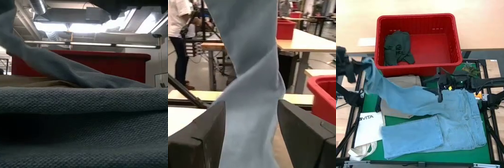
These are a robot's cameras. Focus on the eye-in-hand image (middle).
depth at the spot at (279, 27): 2123 mm
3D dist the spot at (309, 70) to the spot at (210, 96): 648 mm
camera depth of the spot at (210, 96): 727 mm
